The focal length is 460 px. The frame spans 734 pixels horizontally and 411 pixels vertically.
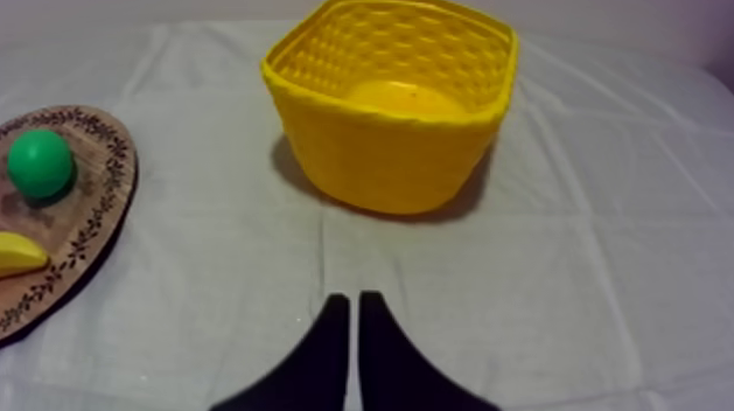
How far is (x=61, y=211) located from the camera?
334 millimetres

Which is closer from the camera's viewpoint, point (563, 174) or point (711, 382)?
point (711, 382)

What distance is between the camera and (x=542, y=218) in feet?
1.195

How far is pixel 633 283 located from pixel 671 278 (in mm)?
46

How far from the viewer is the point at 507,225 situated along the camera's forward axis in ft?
1.173

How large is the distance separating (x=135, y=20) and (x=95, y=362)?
0.520 meters

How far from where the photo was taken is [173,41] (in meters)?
0.543

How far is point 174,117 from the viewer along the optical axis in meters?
0.430

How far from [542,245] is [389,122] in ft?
0.547

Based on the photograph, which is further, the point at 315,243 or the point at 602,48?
the point at 602,48

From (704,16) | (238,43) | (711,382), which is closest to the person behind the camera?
(711,382)

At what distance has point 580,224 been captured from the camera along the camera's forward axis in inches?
14.30

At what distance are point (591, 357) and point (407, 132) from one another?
0.661 feet

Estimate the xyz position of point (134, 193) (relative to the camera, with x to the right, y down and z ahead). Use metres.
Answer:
(-0.201, -0.010, 0.356)

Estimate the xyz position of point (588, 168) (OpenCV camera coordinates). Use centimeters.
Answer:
(22.1, -3.7, 41.5)

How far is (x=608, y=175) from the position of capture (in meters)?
0.412

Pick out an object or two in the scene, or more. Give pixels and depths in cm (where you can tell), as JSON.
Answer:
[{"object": "pear", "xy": [40, 164], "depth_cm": 31.5}, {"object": "basket", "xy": [395, 98]}]

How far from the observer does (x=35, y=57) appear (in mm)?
527
